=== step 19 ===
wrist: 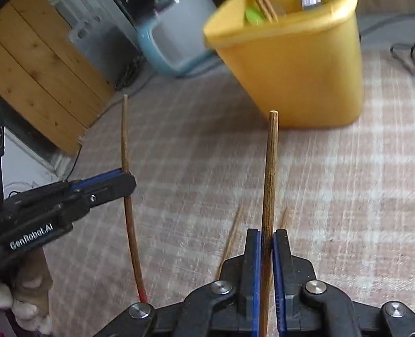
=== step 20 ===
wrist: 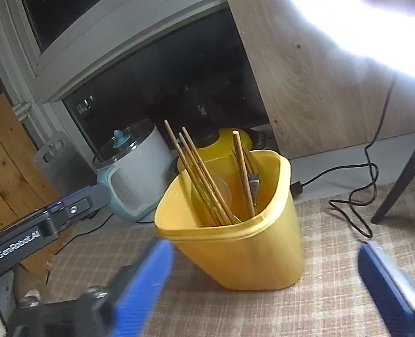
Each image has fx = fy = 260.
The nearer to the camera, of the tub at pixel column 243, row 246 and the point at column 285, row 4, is the tub at pixel column 243, row 246.
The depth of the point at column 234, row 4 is 38.0 cm.
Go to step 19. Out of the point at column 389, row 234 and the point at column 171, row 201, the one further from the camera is the point at column 171, row 201.
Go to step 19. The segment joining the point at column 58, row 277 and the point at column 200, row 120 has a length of 39.1 cm.
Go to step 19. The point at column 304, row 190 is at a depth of 24.2 cm.
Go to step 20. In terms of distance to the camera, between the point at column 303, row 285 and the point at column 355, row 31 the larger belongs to the point at column 303, row 285.
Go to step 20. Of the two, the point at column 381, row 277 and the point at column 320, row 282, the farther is the point at column 320, row 282.
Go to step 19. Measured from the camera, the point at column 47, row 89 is 56.7 cm away.
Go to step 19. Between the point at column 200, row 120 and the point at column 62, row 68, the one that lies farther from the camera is the point at column 62, row 68.
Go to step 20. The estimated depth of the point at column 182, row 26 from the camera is 51.6 cm.
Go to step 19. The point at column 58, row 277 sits 40.5 cm from the camera.
